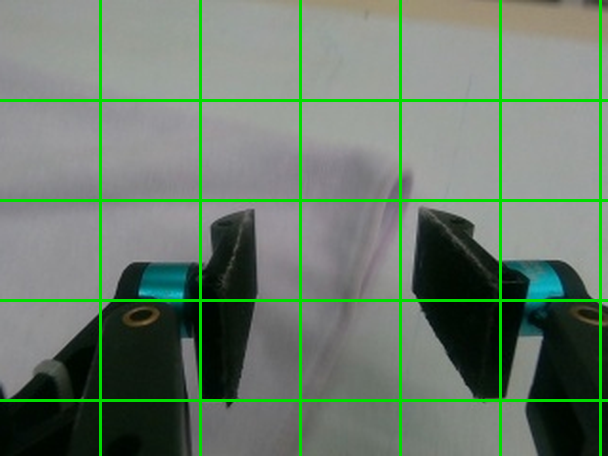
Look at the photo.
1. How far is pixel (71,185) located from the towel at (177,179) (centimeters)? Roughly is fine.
5 cm
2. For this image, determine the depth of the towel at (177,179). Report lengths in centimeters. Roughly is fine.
19 cm
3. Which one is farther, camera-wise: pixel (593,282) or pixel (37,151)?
pixel (37,151)
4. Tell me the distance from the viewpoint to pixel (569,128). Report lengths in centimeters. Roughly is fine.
19 cm
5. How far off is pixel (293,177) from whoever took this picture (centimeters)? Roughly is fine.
19 cm
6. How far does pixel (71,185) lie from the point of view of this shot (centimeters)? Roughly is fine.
19 cm
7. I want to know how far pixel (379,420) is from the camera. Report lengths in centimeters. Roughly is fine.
13 cm
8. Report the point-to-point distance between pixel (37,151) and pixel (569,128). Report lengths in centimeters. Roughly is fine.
26 cm
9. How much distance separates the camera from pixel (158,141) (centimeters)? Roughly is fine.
21 cm
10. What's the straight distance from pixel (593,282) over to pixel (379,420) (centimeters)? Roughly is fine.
9 cm
